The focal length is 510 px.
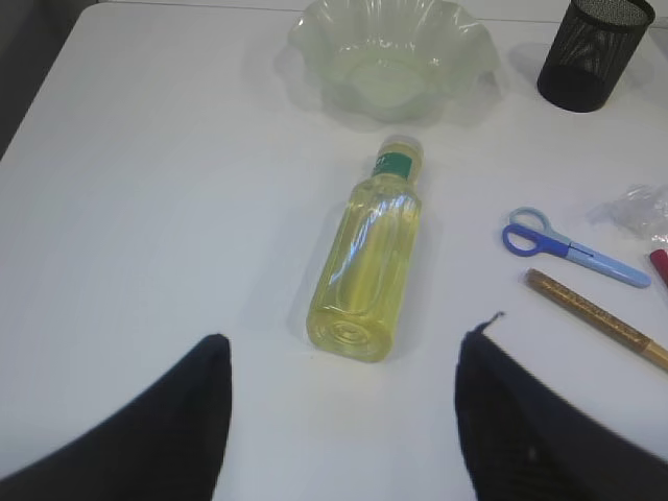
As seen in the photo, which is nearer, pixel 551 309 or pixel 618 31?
pixel 551 309

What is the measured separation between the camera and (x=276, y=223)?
17.90 inches

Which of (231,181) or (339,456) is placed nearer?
(339,456)

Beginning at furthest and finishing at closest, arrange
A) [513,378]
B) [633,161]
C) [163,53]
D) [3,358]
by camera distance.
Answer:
1. [163,53]
2. [633,161]
3. [3,358]
4. [513,378]

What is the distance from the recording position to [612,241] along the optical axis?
0.461m

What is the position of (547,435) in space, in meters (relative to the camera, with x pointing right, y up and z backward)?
(0.032, -0.030, -0.077)

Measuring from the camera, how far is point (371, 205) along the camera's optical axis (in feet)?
1.309

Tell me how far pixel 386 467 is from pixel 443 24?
1.570ft

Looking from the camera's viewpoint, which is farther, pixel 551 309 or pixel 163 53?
pixel 163 53

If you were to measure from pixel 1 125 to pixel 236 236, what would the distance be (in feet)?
2.758

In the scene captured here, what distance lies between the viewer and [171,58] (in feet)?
1.964

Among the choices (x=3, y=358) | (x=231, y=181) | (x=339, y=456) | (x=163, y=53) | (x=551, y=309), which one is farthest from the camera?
(x=163, y=53)

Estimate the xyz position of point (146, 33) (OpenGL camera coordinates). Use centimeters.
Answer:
(-22.8, 24.2, -62.8)

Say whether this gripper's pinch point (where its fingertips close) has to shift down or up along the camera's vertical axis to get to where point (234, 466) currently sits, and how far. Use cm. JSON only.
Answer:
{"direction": "down", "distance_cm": 11.7}

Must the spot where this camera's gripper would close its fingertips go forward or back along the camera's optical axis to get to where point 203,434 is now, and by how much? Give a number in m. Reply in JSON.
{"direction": "back", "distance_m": 0.022}

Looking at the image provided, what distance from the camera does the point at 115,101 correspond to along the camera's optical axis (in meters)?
0.546

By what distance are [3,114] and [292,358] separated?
37.81 inches

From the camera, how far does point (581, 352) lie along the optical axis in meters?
0.393

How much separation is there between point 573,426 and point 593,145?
0.533m

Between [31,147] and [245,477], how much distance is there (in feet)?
1.226

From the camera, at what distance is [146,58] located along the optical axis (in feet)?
1.956

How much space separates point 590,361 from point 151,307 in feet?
1.098

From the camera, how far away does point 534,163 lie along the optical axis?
0.521 m

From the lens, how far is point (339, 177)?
1.621 ft

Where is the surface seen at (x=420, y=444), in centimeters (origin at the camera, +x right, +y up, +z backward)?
(5.7, -14.1, -34.5)

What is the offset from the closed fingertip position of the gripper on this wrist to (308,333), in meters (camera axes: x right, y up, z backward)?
(-0.021, -0.039, -0.241)

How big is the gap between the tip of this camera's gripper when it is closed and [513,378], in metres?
0.040
